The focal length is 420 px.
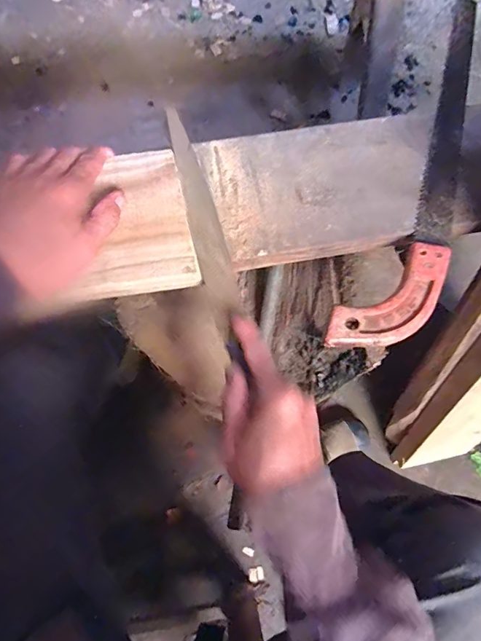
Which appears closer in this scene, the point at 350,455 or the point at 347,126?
the point at 347,126

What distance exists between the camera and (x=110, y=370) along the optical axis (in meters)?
0.727

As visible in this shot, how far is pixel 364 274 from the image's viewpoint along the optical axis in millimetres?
524

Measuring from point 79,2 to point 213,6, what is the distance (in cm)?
34.9

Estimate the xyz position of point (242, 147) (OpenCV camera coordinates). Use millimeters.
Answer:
(1, -189, 461)

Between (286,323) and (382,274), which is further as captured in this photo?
(286,323)

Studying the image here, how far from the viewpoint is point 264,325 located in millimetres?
589

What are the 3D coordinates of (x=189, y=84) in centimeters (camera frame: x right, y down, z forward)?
(-12.9, -58.5, 105.2)

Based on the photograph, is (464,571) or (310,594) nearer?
(310,594)

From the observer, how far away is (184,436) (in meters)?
0.843

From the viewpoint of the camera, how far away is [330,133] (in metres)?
0.471

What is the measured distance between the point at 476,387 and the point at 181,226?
42.3 centimetres

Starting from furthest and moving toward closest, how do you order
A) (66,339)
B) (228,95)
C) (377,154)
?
(228,95), (66,339), (377,154)

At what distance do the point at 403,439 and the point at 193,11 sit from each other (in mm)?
1181

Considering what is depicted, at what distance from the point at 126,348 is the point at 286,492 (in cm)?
49.9

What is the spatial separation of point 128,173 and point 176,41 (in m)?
0.897

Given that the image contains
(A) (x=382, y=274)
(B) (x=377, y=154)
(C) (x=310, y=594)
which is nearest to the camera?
(C) (x=310, y=594)

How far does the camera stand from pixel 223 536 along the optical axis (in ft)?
2.516

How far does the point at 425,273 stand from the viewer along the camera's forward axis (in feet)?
1.376

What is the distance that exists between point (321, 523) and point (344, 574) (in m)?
0.032

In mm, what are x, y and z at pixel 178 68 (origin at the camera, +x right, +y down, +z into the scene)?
(-156, -632, 1064)

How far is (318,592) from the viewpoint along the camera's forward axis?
10.04 inches

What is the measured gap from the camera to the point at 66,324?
0.653 meters
